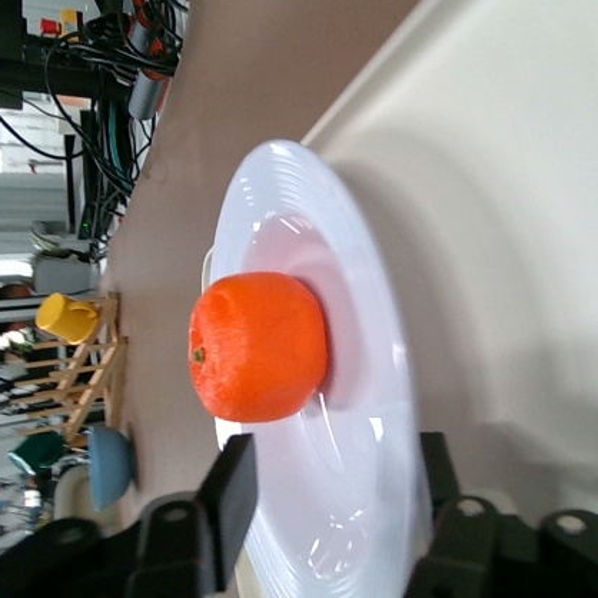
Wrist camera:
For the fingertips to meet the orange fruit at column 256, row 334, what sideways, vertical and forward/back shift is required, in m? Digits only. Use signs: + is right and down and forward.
[-0.040, -0.016, 0.086]
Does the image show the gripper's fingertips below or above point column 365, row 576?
above
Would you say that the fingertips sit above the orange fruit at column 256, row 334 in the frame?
no
